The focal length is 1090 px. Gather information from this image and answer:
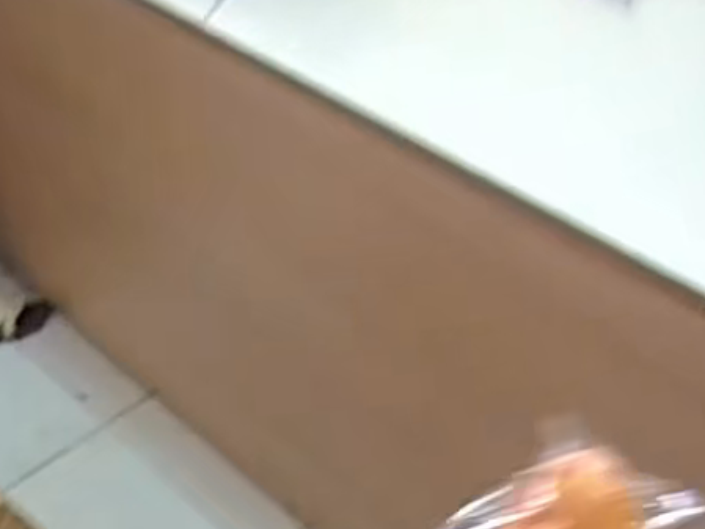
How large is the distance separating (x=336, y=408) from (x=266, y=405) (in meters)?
0.19

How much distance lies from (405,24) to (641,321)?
0.42 metres

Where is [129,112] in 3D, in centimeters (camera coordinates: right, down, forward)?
(-30.0, -20.3, 156.2)

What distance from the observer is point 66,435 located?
169.6 cm

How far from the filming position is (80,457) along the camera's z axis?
1660 mm

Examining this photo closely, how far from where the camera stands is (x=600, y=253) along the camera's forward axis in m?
0.79

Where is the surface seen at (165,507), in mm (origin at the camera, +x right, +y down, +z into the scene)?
(-270, 355, 1588)

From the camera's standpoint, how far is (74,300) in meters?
1.84

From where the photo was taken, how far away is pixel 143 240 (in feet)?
5.39

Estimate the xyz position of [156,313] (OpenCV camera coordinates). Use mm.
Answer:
(-294, 77, 1690)

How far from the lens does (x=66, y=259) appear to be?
6.042 ft

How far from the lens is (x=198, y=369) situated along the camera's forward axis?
163.5 centimetres

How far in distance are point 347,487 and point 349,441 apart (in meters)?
0.09

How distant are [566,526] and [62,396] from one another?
1353 mm

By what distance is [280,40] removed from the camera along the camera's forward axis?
1.04 metres

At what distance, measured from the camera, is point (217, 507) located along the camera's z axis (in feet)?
5.17
